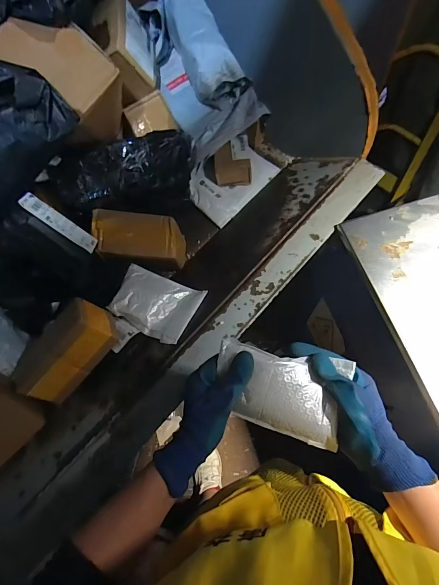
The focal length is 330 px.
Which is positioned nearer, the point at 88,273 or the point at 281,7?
the point at 88,273

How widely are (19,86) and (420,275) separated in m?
0.655

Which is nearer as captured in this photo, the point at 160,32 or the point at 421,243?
the point at 421,243

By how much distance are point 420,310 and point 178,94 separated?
2.113 feet

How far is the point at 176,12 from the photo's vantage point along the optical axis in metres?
0.679

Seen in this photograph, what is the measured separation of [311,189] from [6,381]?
2.235 feet

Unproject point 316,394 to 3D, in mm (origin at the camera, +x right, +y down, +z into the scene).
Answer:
(118, 124, 390)

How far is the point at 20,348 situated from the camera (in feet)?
2.085

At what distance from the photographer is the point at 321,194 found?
0.701 meters

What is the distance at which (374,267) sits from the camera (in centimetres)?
60.2

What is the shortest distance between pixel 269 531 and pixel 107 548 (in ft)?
0.603

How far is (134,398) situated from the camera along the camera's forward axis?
53.8cm

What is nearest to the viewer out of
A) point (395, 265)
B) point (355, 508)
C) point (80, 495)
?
point (355, 508)

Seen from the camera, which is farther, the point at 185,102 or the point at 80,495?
the point at 185,102

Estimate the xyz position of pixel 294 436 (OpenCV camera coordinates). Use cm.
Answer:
(9.4, 18.0, 39.7)

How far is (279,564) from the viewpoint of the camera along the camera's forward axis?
0.740ft

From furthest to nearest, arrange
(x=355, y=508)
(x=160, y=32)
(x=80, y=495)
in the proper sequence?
(x=160, y=32) > (x=80, y=495) > (x=355, y=508)

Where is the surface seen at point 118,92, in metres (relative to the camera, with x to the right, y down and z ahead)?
(-0.166, -0.329, 0.593)

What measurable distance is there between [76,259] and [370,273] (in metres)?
0.512

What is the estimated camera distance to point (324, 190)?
2.324ft

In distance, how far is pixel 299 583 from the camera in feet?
0.690

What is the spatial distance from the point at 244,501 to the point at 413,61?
1.665 metres

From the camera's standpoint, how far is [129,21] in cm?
67.3
